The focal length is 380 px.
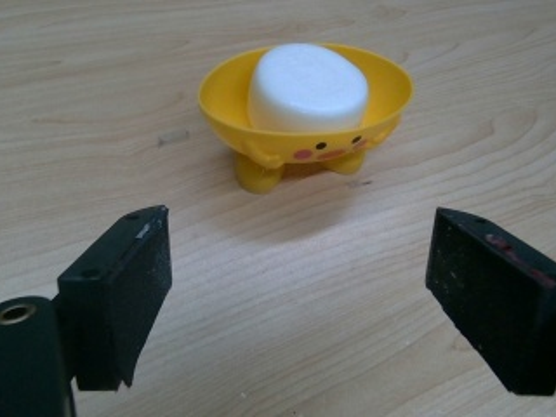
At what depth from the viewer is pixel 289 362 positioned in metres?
0.180

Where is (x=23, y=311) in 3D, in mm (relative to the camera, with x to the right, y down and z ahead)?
(-44, 18, 63)

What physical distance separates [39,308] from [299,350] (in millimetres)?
142

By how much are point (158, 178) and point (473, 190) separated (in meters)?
0.209

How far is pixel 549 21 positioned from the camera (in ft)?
1.402

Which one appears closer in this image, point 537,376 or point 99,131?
point 537,376

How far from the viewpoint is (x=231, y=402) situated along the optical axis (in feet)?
0.547

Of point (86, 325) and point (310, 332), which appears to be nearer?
point (86, 325)

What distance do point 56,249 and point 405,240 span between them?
0.643 feet

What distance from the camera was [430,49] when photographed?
357 millimetres

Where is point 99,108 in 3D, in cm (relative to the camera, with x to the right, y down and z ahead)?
(-12.1, -6.8, 25.0)

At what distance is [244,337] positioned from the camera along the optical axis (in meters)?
0.183

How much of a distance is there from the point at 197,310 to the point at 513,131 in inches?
11.07

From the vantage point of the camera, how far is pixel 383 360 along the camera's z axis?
188 millimetres

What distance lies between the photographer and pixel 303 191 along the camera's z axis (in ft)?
0.781

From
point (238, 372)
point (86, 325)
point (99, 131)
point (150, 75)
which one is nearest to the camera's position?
point (86, 325)

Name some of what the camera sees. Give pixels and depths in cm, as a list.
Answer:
- dish (219, 96): 21.1 cm

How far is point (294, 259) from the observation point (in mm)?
211
